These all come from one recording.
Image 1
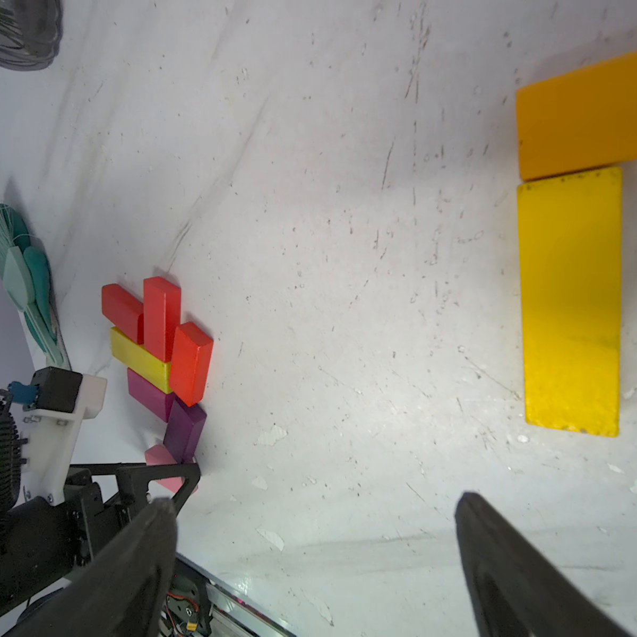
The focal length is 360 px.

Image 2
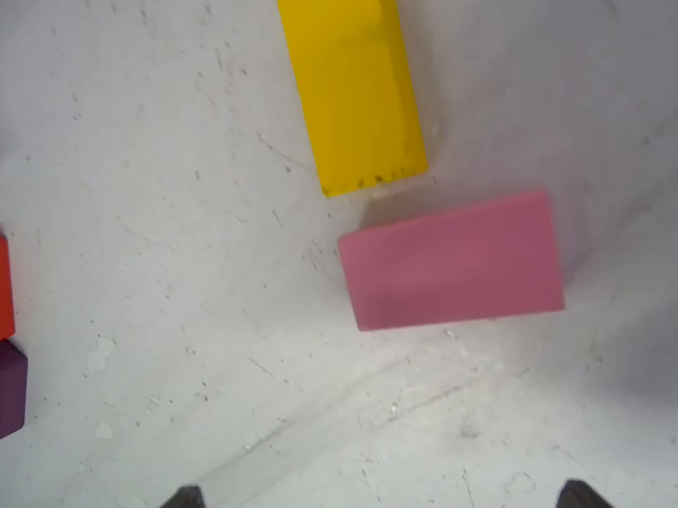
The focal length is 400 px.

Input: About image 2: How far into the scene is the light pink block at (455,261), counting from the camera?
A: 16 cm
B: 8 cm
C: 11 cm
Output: C
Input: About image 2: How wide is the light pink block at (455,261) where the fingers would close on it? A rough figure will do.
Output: 3 cm
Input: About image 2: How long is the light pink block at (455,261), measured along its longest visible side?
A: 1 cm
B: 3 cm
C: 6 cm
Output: C
